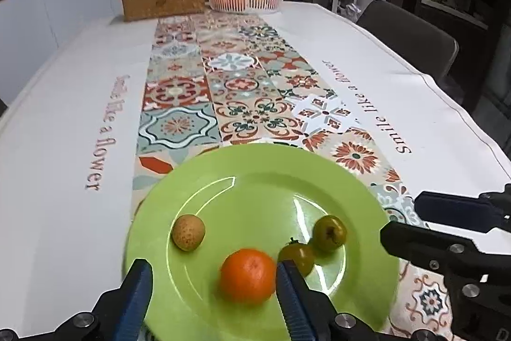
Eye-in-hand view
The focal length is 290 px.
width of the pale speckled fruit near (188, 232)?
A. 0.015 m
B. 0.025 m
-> B
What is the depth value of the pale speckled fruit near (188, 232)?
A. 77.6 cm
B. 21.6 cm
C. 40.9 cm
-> B
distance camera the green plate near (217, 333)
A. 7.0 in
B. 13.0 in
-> A
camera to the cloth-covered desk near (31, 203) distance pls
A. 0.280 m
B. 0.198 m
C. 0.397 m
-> A
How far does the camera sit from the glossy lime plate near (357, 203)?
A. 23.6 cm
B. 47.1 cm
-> A
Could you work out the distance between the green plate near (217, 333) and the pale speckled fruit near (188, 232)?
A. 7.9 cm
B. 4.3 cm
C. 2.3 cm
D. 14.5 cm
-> A
